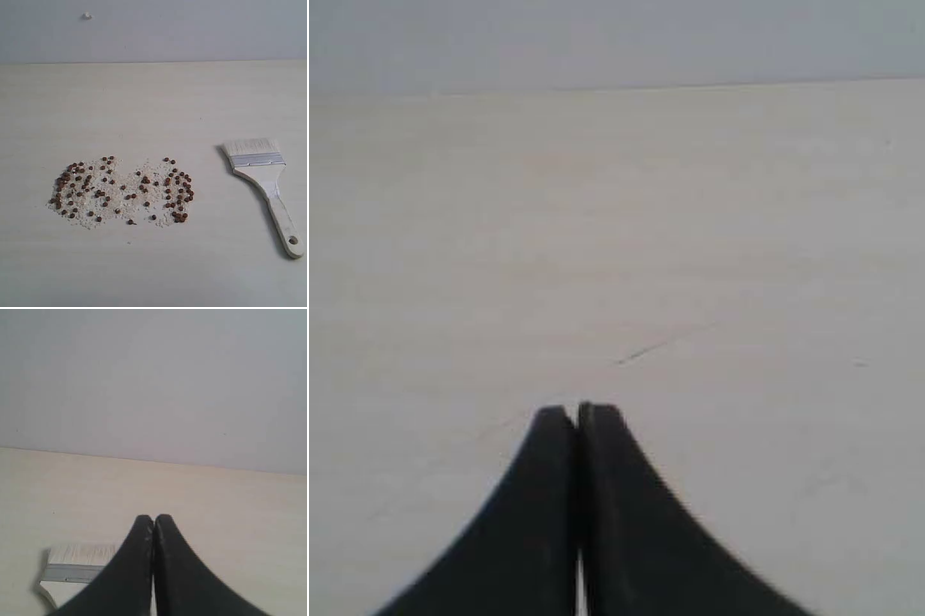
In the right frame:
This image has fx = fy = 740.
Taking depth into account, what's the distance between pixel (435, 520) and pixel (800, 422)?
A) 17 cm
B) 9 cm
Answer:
A
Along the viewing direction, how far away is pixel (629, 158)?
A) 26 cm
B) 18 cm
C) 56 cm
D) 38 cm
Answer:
C
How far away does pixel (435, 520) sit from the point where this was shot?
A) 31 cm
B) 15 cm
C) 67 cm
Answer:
A
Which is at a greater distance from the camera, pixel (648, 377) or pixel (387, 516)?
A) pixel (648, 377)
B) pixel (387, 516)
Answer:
A
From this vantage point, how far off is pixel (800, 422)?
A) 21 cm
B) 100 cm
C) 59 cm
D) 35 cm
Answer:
D
